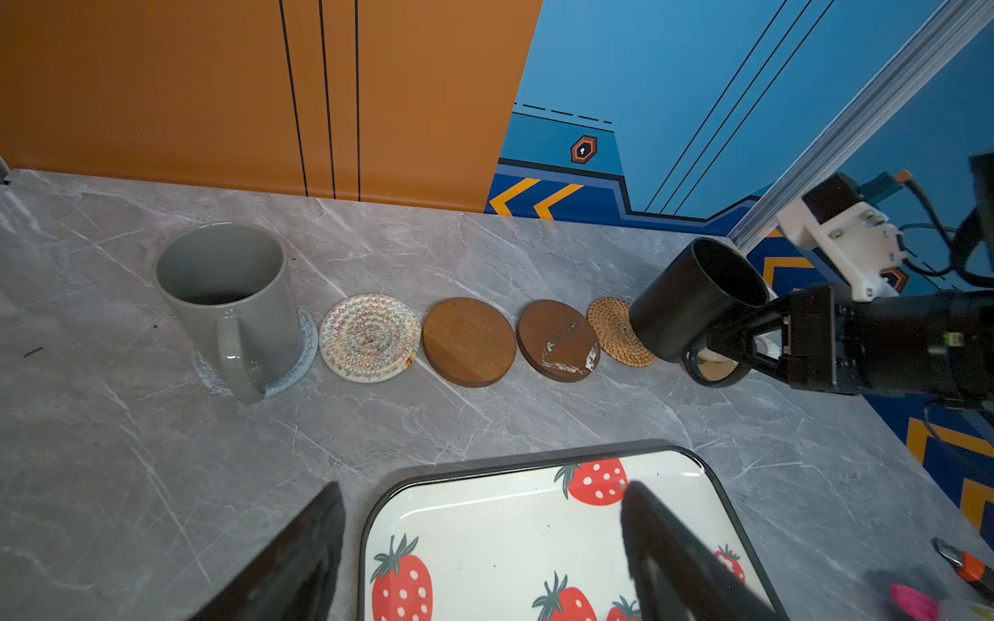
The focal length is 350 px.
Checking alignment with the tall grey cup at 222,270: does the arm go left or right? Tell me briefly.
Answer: Measured against the claw, the tall grey cup at 222,270 lies left.
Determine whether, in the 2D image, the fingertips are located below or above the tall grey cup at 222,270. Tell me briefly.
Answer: The fingertips appear below the tall grey cup at 222,270 in the 2D image.
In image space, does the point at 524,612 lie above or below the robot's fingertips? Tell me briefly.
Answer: In the frame, the point at 524,612 is below the robot's fingertips.
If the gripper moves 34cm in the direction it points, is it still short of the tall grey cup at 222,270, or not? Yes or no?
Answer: No.
